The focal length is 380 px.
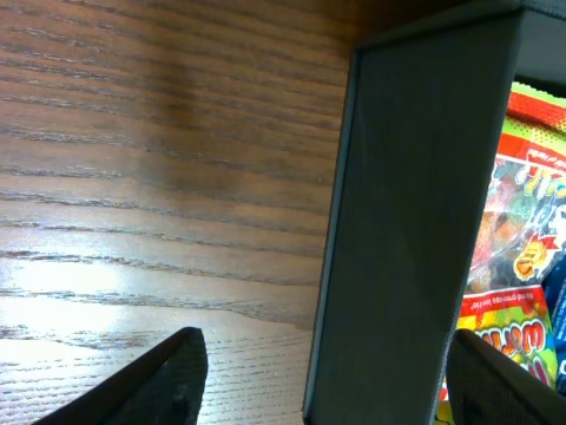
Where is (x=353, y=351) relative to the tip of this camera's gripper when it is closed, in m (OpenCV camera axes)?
(0.018, 0.021, 0.054)

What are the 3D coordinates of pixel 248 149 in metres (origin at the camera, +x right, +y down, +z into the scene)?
(-0.013, -0.024, 0.151)

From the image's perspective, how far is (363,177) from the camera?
0.144 m

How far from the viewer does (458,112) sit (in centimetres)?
9.5

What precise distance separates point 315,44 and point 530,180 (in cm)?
11.2

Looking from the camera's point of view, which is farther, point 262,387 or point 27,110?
point 262,387

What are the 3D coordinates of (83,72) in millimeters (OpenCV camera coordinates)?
(-64, -45, 130)

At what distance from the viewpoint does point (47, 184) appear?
5.41 inches

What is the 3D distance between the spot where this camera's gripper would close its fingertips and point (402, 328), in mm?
36

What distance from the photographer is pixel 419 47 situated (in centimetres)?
11.2

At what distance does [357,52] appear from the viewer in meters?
0.148

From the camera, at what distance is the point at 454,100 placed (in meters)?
0.097

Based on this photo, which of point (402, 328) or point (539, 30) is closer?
point (539, 30)

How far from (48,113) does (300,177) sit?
0.089 meters

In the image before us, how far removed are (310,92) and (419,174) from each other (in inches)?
2.40

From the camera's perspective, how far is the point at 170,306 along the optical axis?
161 mm

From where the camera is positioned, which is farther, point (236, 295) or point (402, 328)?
point (236, 295)

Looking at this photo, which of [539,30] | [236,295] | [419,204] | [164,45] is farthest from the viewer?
[236,295]

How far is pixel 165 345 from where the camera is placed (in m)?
0.084

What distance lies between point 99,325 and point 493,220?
6.88 inches

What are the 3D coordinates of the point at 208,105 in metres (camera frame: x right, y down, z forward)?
(-0.027, -0.039, 0.142)

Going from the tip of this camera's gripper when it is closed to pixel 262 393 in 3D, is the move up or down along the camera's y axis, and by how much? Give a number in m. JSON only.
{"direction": "down", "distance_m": 0.053}

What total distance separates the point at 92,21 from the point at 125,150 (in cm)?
4.1

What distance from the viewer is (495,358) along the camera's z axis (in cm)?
7.1

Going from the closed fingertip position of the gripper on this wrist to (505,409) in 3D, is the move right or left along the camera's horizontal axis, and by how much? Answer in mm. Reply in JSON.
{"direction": "right", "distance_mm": 29}

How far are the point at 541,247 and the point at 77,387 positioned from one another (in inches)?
8.91

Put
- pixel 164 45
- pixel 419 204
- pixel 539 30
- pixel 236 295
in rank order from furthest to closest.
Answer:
pixel 236 295 > pixel 164 45 > pixel 419 204 > pixel 539 30
